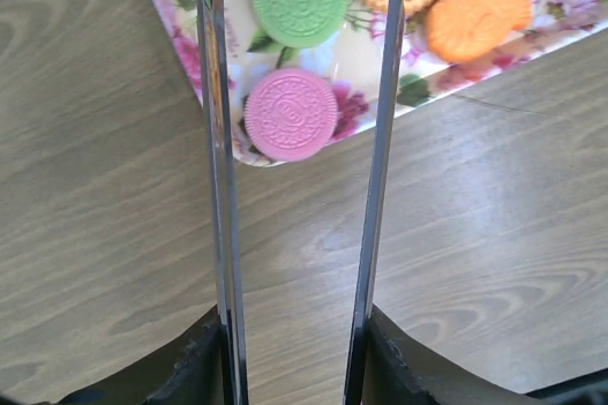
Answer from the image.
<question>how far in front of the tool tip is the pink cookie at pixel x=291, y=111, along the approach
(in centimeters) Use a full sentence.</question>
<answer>To be level with the pink cookie at pixel x=291, y=111, the gripper must still advance 11.0 cm.</answer>
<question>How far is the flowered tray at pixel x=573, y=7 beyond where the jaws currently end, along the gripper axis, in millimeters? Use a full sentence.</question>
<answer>To be level with the flowered tray at pixel x=573, y=7, the gripper must still advance 148 mm.</answer>
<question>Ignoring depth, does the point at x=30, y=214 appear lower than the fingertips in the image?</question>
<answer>No.</answer>
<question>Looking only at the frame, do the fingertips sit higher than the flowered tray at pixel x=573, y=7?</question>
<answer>No.</answer>
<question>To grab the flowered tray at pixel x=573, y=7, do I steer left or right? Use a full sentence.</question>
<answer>Measured against the claw, the flowered tray at pixel x=573, y=7 lies right.</answer>
